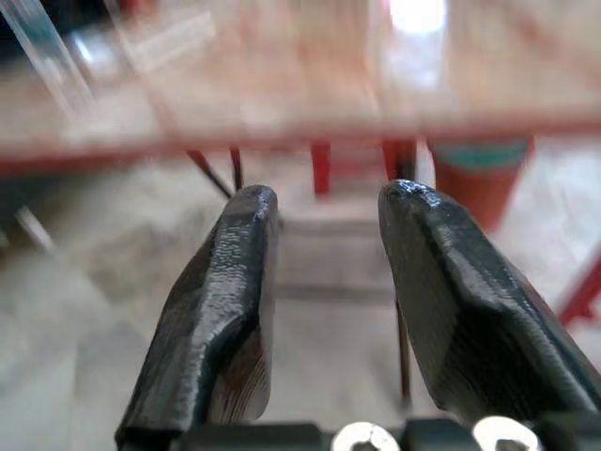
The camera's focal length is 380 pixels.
Pixel (377, 119) nearer to the lens than pixel (114, 145)?
A. No
B. Yes
Answer: B.
Pixel (511, 166) nearer to the lens than pixel (194, 263)?
A. Yes
B. No
Answer: B.
Pixel (346, 363) nearer to the lens than pixel (396, 106)?
A. No
B. Yes
Answer: A.
